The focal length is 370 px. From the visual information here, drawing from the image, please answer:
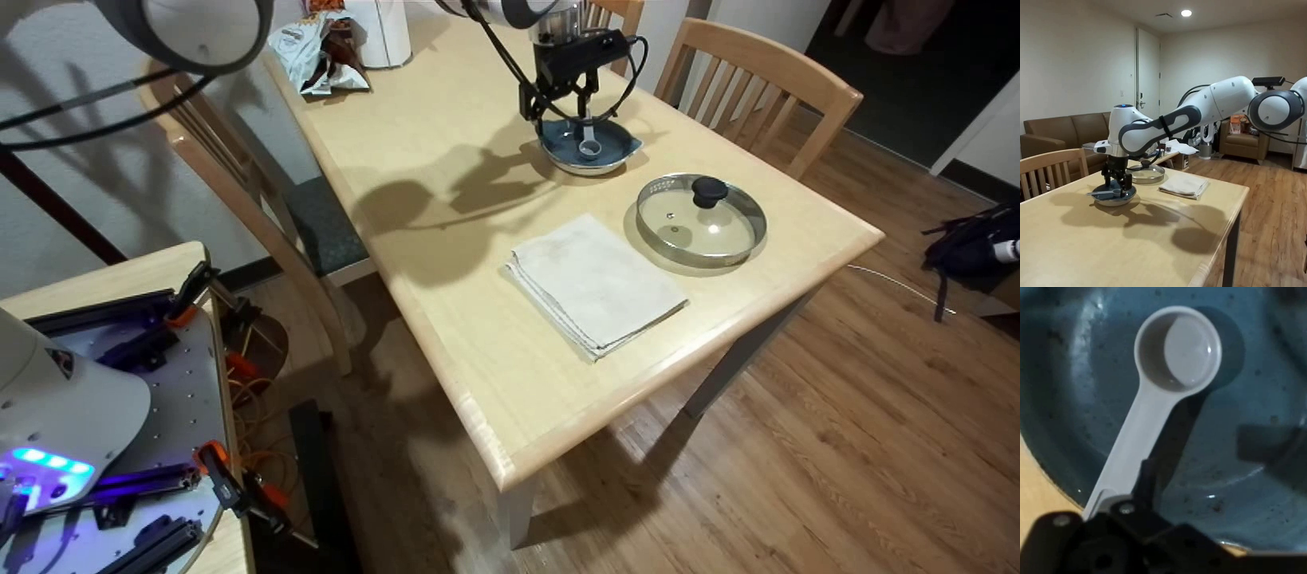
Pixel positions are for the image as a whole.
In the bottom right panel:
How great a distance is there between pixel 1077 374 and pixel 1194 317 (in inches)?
3.04

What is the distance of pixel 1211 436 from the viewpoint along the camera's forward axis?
0.691 feet

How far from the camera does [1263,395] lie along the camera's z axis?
195 millimetres

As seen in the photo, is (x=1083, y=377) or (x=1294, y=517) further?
(x=1083, y=377)

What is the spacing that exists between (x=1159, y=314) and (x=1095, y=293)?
0.04 metres

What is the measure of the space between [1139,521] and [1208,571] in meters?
0.03

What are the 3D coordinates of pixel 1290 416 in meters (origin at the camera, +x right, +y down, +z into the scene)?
(0.069, -0.008, 0.194)

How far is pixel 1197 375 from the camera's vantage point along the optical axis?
19.1 centimetres

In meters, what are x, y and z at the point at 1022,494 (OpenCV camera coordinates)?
(-0.099, 0.045, 0.266)

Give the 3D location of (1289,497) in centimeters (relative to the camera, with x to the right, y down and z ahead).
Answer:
(6.7, 3.6, 19.0)

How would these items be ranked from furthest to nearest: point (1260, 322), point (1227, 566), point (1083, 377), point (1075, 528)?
point (1083, 377) > point (1260, 322) > point (1075, 528) > point (1227, 566)

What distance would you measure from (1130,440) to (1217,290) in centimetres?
8.8

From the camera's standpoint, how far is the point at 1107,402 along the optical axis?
21.8 cm

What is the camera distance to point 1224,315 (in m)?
0.19

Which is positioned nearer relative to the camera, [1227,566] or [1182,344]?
[1227,566]

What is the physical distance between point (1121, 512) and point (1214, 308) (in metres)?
0.12

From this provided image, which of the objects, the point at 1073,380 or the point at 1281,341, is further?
the point at 1073,380

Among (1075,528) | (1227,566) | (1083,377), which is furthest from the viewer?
(1083,377)

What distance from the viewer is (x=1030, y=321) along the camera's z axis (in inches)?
7.74

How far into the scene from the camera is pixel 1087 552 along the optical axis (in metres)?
0.11

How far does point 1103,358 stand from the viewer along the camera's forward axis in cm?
20.9

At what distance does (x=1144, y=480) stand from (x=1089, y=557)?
3.4cm

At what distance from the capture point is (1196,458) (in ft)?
0.71
